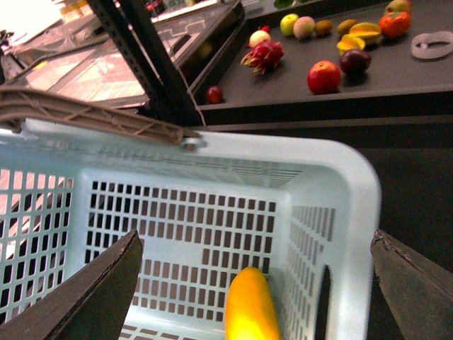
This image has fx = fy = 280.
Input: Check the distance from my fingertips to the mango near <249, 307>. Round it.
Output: 25 centimetres
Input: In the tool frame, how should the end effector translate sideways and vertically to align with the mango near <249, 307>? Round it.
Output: right by 2 centimetres, then down by 22 centimetres
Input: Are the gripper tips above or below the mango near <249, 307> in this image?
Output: above
